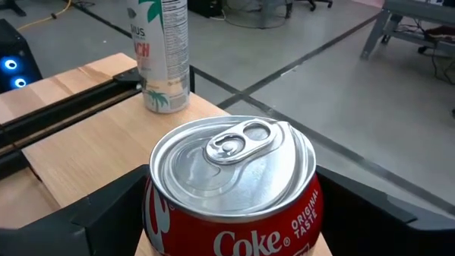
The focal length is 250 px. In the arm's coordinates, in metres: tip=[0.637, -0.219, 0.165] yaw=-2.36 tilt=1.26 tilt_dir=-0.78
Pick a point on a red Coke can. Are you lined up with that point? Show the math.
Red Coke can: at (231, 162)
Going straight down, the gripper lands at: (234, 177)
Error right in the picture: about -0.003 m
Error up in the picture: about -0.016 m (measured parallel to the ground, though from here the point appears above the landing spot)
Picture right, in the arm's axes = (cos(yaw), sin(yaw)) = (cos(-2.36), sin(-2.36)) = (-0.710, -0.704)
Picture up, in the arm's axes = (-sin(yaw), cos(yaw)) = (0.704, -0.710)
Move = error right * picture right + error up * picture up = -0.003 * (-0.710, -0.704) + (-0.016) * (0.704, -0.710) = (-0.009, 0.013) m
Target = tip + move = (0.637, -0.219) + (-0.009, 0.013) = (0.628, -0.206) m
Distance to move = sqrt((-0.009)^2 + 0.013^2) = 0.016 m
Lined up (within 0.02 m)? 0.016 < 0.02, so yes
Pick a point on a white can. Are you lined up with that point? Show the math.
White can: at (162, 53)
Going straight down, the gripper lands at: (234, 177)
Error right in the picture: about -0.058 m
Error up in the picture: about 0.163 m
Picture right, in the arm's axes = (cos(yaw), sin(yaw)) = (cos(-2.36), sin(-2.36)) = (-0.710, -0.704)
Picture up, in the arm's axes = (-sin(yaw), cos(yaw)) = (0.704, -0.710)
Move = error right * picture right + error up * picture up = -0.058 * (-0.710, -0.704) + 0.163 * (0.704, -0.710) = (0.156, -0.075) m
Target = tip + move = (0.637, -0.219) + (0.156, -0.075) = (0.793, -0.294) m
Distance to move = sqrt(0.156^2 + (-0.075)^2) = 0.173 m
Lined up (within 0.02 m)? 0.173 >= 0.02, so no
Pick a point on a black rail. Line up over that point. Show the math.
Black rail: at (53, 114)
Going straight down, the gripper lands at: (234, 177)
Error right in the picture: about -0.228 m
Error up in the picture: about 0.205 m
Picture right, in the arm's axes = (cos(yaw), sin(yaw)) = (cos(-2.36), sin(-2.36)) = (-0.710, -0.704)
Picture up, in the arm's axes = (-sin(yaw), cos(yaw)) = (0.704, -0.710)
Move = error right * picture right + error up * picture up = -0.228 * (-0.710, -0.704) + 0.205 * (0.704, -0.710) = (0.306, 0.015) m
Target = tip + move = (0.637, -0.219) + (0.306, 0.015) = (0.943, -0.204) m
Distance to move = sqrt(0.306^2 + 0.015^2) = 0.306 m
Already lined up (within 0.02 m)? 0.306 >= 0.02, so no
